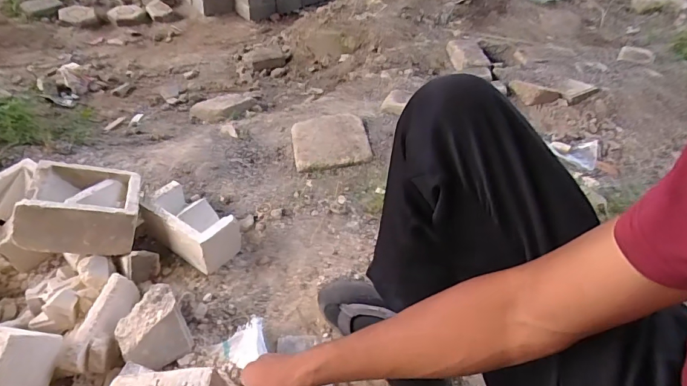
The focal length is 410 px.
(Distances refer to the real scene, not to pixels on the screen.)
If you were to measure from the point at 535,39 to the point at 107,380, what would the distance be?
1.836 meters

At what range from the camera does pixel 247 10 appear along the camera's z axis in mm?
2439

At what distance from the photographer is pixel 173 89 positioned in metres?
1.858

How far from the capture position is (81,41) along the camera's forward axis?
2147 mm

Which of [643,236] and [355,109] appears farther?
[355,109]

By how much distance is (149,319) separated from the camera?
679 millimetres

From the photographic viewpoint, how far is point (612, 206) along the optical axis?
0.979 m

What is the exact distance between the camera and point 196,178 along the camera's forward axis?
104.5cm

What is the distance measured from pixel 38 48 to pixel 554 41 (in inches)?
94.91

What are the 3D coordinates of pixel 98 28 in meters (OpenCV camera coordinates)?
(-1.399, -0.943, 2.273)

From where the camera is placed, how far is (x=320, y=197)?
1.007 meters

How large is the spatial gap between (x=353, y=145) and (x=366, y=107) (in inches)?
11.77

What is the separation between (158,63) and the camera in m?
2.071

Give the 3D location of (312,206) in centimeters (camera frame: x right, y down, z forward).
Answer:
(-7.6, 3.3, 97.9)

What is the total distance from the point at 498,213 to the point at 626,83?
4.199 feet

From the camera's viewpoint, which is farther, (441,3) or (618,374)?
(441,3)

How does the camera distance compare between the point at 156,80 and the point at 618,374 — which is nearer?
the point at 618,374

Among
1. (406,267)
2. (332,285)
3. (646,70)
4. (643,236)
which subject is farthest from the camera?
(646,70)

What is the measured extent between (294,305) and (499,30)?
5.035 ft

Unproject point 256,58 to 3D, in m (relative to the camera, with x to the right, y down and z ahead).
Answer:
(-0.423, -0.645, 1.957)

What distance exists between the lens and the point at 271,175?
1.074 m

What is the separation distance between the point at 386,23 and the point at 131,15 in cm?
154.6

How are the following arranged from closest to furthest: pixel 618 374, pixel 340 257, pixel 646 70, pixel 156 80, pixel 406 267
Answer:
1. pixel 618 374
2. pixel 406 267
3. pixel 340 257
4. pixel 646 70
5. pixel 156 80
